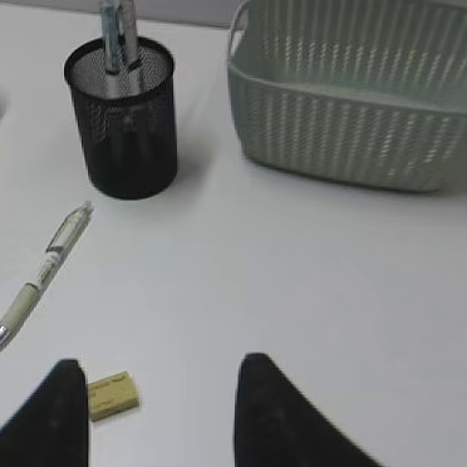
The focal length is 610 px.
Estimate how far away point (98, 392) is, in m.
0.373
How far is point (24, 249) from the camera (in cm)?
45.7
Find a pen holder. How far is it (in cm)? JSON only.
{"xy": [126, 109], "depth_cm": 42.3}
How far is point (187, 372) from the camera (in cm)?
38.9
